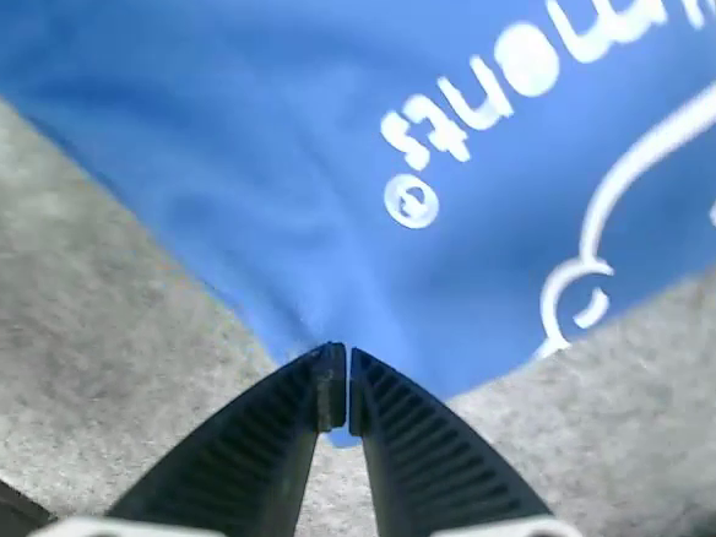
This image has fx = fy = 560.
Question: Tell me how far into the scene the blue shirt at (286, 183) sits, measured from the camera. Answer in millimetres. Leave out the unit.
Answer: 169

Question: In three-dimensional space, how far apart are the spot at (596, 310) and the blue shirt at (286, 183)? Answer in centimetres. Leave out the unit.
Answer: 11.2

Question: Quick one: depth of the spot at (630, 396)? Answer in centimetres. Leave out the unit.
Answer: 20.8

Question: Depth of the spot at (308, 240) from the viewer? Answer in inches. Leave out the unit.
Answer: 6.8

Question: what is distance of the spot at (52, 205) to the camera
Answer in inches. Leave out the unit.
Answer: 7.1

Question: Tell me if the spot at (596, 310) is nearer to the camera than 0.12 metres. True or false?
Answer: false

